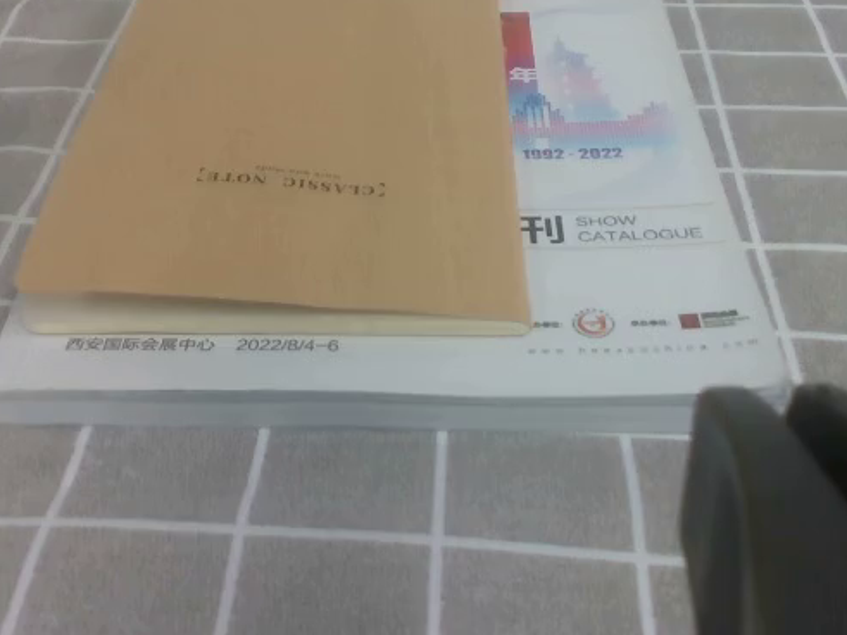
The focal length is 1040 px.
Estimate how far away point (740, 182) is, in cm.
34.4
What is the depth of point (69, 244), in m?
0.296
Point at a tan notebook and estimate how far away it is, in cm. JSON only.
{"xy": [299, 128], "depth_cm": 33.8}
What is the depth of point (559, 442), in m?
0.268
